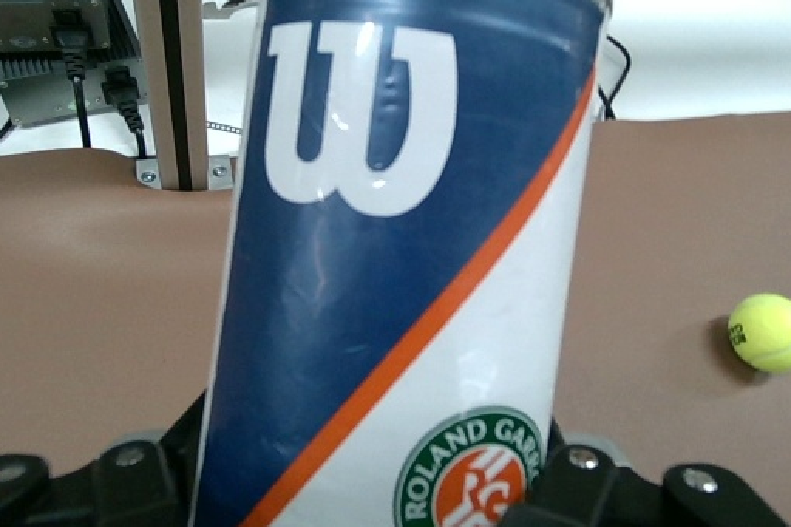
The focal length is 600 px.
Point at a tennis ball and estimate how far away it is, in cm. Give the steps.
Location: (768, 325)
Edges: (770, 294), (770, 371)
Size in pixels = 371 - 294 = 77 px
Physical size ~ 7.0 cm
Depth = focal length * physical size / size in pixels = 600 * 7.0 / 77 = 54.5 cm
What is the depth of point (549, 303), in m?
0.106
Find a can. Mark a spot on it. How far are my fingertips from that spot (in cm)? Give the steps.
Where the fingertips would meet: pixel (376, 418), depth ~ 16.4 cm
Can: pixel (414, 147), depth ~ 9.4 cm
Forward = object depth - fingertip depth = 9.4 - 16.4 = -7.0 cm
Right of the fingertips ~ 1.0 cm
Down from the fingertips ~ -6.9 cm
Straight-line distance = sqrt(forward**2 + right**2 + down**2) = sqrt((-7.0)**2 + 1.0**2 + (-6.9)**2) = 9.9 cm
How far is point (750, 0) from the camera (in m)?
1.014
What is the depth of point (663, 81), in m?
0.815
